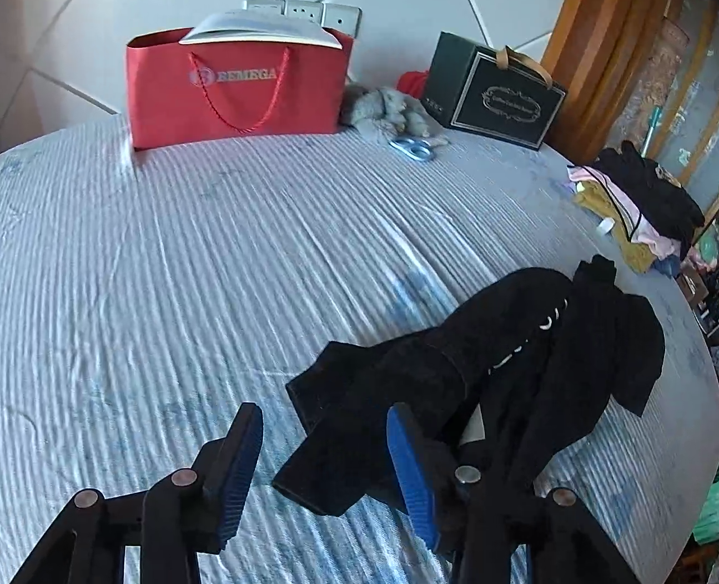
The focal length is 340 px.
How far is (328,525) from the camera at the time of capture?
160 millimetres

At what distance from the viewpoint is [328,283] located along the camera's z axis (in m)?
0.27

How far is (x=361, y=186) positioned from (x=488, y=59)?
0.37 meters

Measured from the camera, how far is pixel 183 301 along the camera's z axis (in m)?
0.23

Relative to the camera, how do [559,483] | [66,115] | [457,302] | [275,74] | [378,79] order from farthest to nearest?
[378,79]
[66,115]
[275,74]
[457,302]
[559,483]

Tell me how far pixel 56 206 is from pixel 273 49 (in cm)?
29.6

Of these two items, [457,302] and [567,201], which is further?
[567,201]

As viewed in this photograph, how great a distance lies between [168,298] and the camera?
22.7cm

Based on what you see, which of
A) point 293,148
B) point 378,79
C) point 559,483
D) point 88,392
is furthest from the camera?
point 378,79

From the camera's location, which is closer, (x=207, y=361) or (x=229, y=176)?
(x=207, y=361)

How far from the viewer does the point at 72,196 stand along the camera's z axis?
0.891ft

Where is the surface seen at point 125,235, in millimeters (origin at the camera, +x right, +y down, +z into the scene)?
(-210, -57, 255)

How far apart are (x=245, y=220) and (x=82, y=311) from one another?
0.17 meters

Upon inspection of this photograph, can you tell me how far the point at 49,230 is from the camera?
0.24 m

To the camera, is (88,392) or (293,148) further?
(293,148)

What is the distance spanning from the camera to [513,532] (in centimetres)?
6.0

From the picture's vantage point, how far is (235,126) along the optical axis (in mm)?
367

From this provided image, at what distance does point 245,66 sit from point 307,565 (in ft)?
1.46

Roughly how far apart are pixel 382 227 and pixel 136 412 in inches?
10.43

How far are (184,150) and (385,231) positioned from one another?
0.26 m

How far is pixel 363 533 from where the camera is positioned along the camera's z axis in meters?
0.16

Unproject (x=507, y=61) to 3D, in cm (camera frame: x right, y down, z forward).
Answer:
(25.4, -38.4, 43.4)

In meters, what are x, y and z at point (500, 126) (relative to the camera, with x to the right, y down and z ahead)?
(0.288, -0.334, 0.588)
